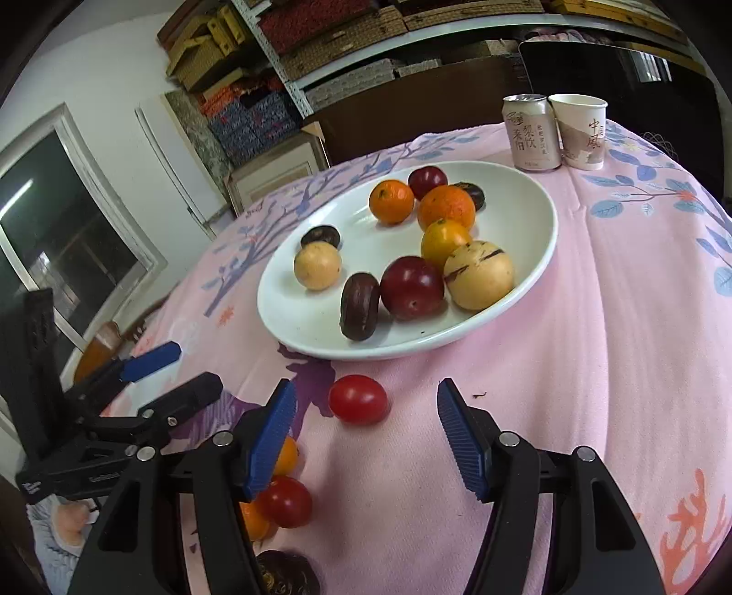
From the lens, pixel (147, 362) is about 0.174 meters away.
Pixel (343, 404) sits 0.141 meters from the camera.
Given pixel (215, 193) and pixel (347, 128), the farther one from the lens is pixel (215, 193).
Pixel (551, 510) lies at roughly 0.079 meters from the camera.
